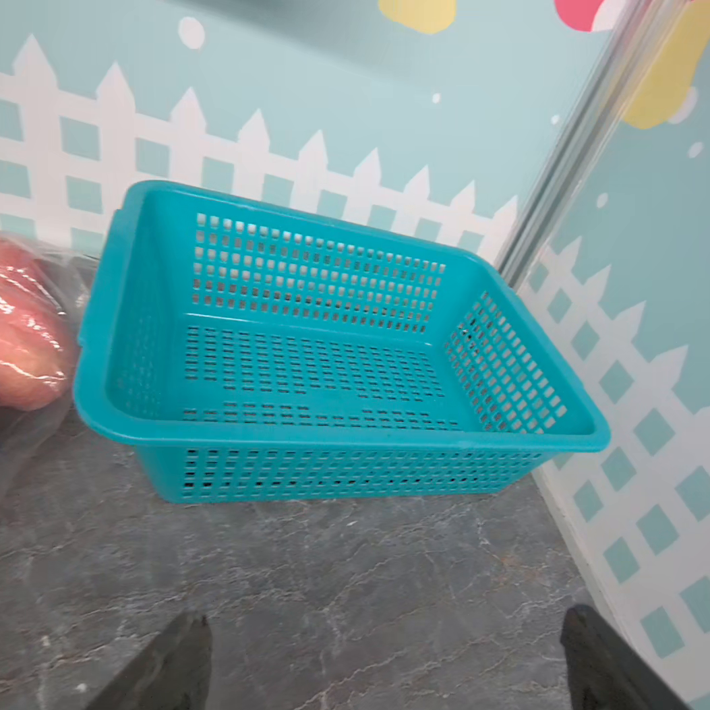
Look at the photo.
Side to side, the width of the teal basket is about 13.8 inches.
